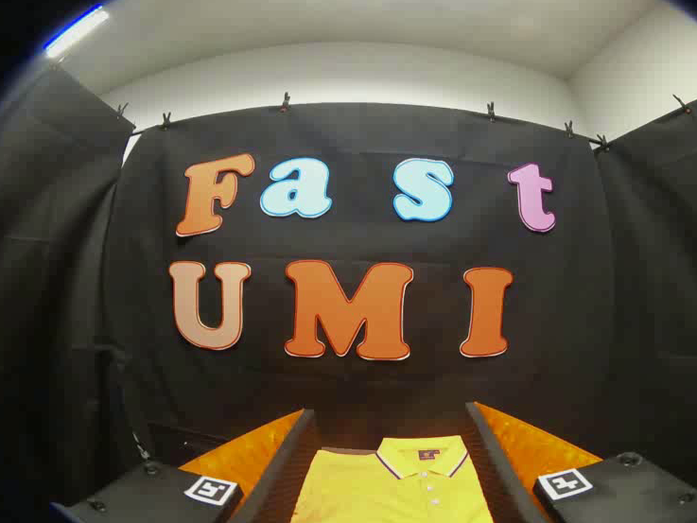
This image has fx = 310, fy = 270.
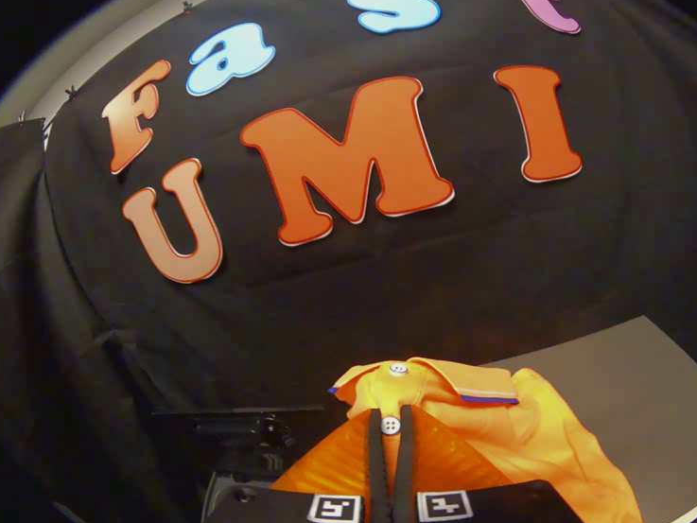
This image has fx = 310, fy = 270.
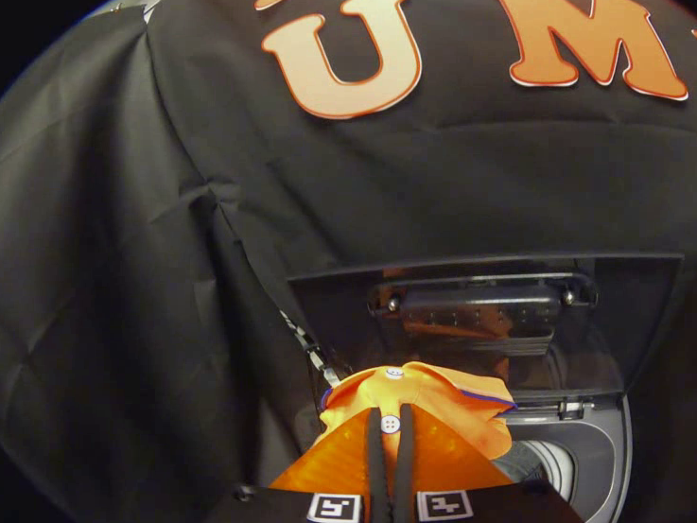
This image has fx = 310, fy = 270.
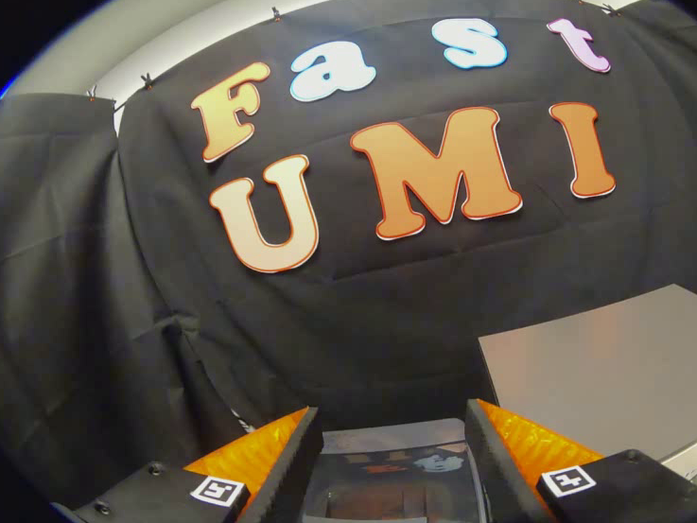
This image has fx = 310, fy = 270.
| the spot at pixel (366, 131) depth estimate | 27.0 inches. |
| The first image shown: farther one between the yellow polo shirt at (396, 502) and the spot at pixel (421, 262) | The spot at pixel (421, 262). |
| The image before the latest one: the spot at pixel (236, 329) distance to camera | 29.1 inches. |
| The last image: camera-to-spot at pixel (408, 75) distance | 24.8 inches. |
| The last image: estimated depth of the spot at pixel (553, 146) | 23.0 inches. |
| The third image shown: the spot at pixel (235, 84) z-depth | 22.1 inches. |
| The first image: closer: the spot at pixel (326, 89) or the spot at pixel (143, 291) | The spot at pixel (143, 291). |
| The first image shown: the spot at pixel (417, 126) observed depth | 38.7 inches. |
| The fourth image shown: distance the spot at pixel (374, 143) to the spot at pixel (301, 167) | 7.8 inches. |
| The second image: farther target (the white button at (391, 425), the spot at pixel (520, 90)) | The spot at pixel (520, 90). |
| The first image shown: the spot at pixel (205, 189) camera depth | 38.3 inches. |
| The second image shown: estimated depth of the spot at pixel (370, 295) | 26.5 inches. |
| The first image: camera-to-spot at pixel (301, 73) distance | 44.9 inches. |
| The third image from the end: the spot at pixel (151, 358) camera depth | 30.8 inches. |
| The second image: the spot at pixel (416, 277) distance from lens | 25.3 inches. |
